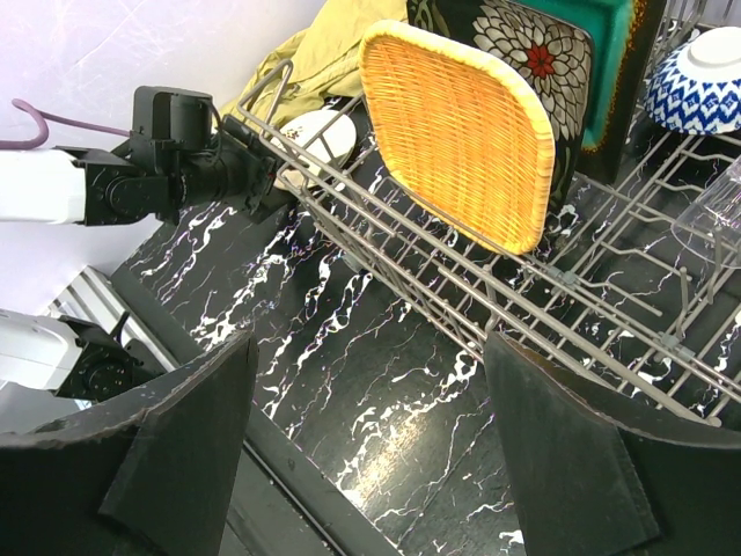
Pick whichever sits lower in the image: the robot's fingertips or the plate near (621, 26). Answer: The robot's fingertips
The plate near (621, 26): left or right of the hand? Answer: Right
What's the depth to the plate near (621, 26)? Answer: Roughly 34.6 centimeters
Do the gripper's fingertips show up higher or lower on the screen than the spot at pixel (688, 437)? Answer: Higher
